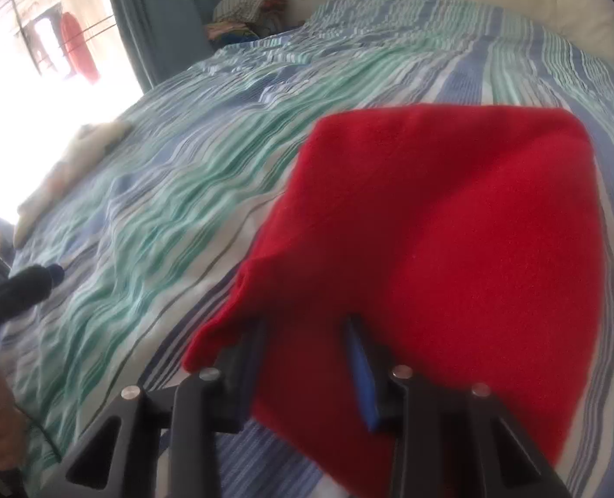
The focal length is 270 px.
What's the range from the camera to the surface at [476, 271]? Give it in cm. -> 9.8
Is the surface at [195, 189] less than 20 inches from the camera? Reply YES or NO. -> YES.
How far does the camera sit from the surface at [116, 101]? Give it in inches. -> 46.8
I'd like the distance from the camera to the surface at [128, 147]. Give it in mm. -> 357
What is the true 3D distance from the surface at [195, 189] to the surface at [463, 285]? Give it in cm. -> 19.4
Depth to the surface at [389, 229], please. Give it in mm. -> 119
